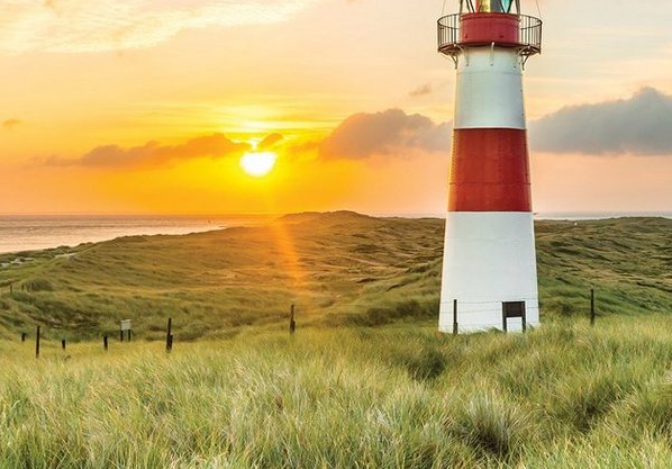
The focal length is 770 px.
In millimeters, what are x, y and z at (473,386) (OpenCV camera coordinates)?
(1520, 1756, 9332)

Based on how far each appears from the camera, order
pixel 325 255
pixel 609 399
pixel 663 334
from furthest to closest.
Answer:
pixel 325 255 > pixel 663 334 > pixel 609 399

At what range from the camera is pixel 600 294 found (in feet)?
108

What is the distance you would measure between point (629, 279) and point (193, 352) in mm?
35328

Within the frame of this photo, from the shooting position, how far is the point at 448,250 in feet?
63.3

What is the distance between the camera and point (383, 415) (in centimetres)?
644

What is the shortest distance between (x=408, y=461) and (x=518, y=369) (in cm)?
553

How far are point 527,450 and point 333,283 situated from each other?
43850mm

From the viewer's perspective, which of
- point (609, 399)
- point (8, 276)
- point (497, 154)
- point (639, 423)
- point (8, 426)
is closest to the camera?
point (8, 426)

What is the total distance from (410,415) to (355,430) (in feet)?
3.33

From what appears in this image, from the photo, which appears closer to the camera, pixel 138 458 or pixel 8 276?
pixel 138 458

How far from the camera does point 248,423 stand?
5.68 m

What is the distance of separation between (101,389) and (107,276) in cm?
4297

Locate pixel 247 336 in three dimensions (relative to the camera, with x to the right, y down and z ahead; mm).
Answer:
(-2524, 2846, 21223)

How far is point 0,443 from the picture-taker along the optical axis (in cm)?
436

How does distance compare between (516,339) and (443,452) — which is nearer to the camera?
(443,452)

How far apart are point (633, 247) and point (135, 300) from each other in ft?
167

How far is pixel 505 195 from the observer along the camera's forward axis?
18.8 metres

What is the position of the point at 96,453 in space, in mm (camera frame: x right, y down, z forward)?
(-1449, 1323, 4481)

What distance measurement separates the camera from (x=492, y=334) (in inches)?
600

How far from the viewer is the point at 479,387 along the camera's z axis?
911 cm

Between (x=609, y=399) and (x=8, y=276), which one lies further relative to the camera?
(x=8, y=276)

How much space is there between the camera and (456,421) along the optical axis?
696 centimetres
